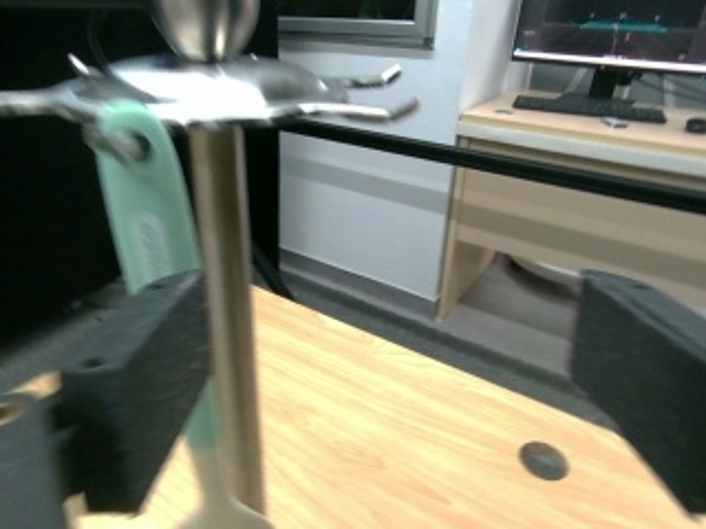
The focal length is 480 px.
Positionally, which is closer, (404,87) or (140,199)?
(140,199)

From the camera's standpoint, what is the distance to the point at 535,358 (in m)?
1.61

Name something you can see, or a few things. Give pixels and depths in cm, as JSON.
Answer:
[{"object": "pole", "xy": [223, 331], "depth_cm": 18.0}]

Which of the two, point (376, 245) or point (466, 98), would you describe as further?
point (376, 245)

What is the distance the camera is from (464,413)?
55.9 cm

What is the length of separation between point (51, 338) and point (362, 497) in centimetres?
165.0

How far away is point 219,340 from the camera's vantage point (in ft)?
0.60

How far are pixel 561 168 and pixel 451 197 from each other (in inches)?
19.94

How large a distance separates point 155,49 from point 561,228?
4.578ft

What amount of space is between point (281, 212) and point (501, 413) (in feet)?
4.97

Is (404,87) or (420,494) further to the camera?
(404,87)

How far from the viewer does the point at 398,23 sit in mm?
1425

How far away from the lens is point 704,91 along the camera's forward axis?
5.343 ft

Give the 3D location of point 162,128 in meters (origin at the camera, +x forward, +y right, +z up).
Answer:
(0.099, -0.040, 0.028)

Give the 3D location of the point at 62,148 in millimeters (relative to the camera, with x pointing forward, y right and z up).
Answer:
(1536, -939, 375)

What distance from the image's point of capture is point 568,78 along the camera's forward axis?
191.3cm

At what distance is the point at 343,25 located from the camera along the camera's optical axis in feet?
5.00

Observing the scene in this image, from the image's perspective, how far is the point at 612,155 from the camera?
1.24 meters
